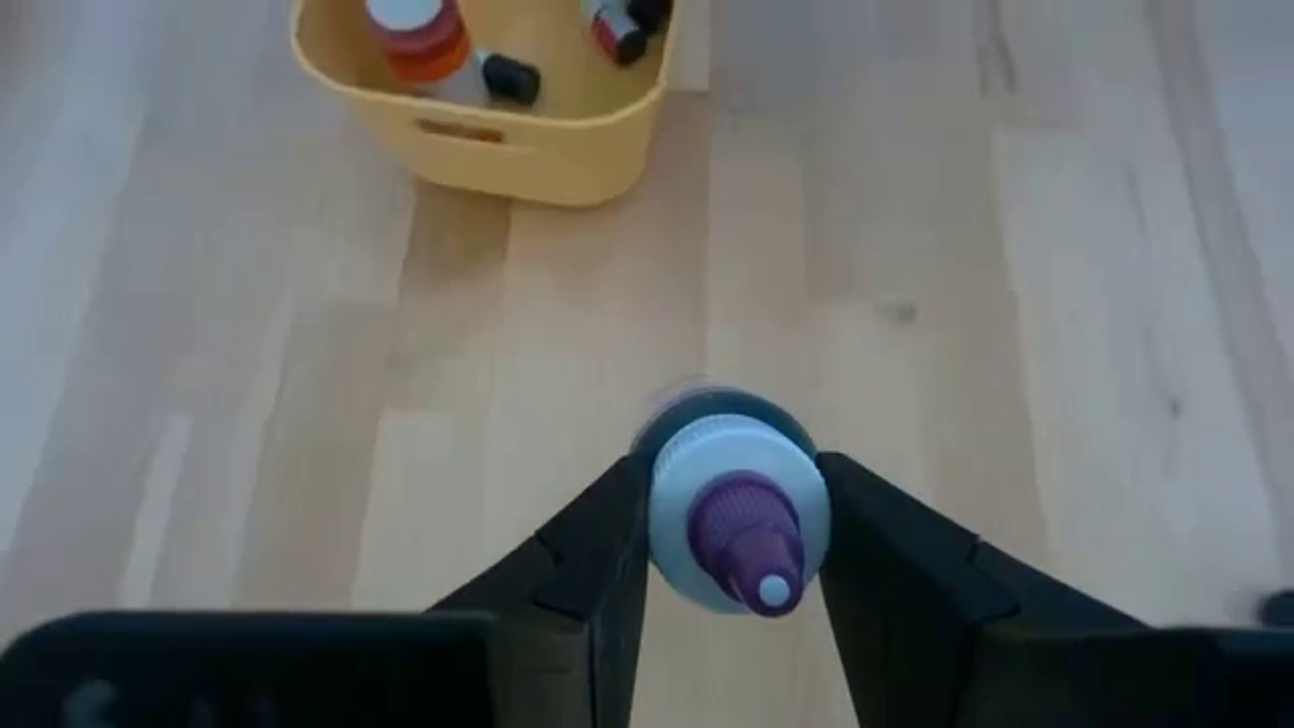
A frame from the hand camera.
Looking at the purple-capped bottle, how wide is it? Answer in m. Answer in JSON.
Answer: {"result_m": 0.018}
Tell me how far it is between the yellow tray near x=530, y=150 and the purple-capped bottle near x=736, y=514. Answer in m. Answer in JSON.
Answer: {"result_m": 0.209}
